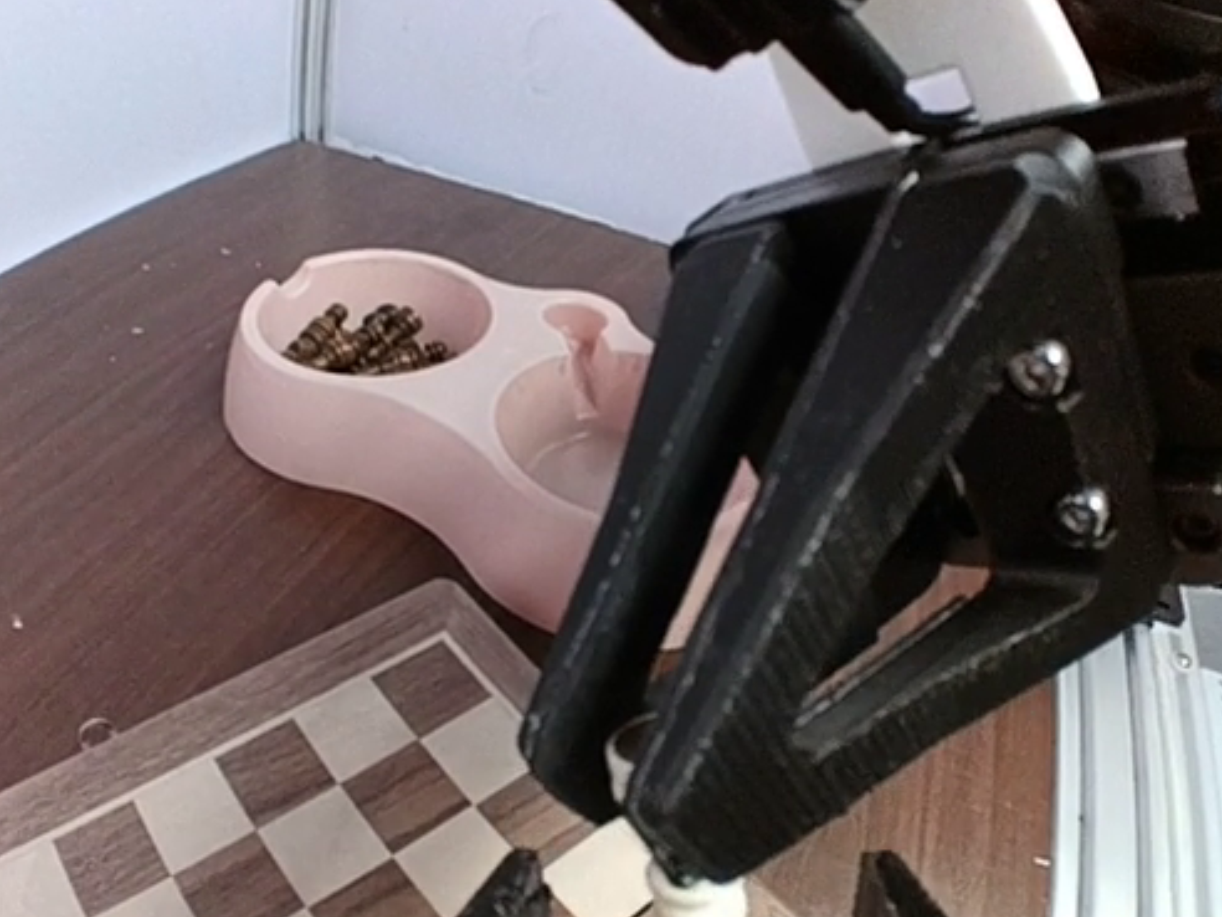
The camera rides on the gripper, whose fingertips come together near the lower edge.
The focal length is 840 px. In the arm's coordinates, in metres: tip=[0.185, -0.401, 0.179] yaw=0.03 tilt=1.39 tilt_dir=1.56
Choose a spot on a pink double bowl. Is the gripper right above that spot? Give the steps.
Pink double bowl: pixel (493, 446)
Where the gripper would land: (702, 891)
Gap right in the picture ≈ -0.066 m
Gap up in the picture ≈ 0.226 m
Picture right, in the arm's axes = (cos(yaw), sin(yaw)) = (cos(0.03), sin(0.03)) = (1.000, 0.030)
Picture up, in the arm's axes = (-sin(yaw), cos(yaw)) = (-0.030, 1.000)
Move = gap right × picture right + gap up × picture up = -0.066 × (1.000, 0.030) + 0.226 × (-0.030, 1.000) = (-0.073, 0.224) m
New position = tip + move = (0.185, -0.401) + (-0.073, 0.224) = (0.112, -0.177) m
Length of the move = √((-0.073)² + 0.224²) = 0.236 m
Lined up (within 0.02 m)? 0.236 ≥ 0.02, so no
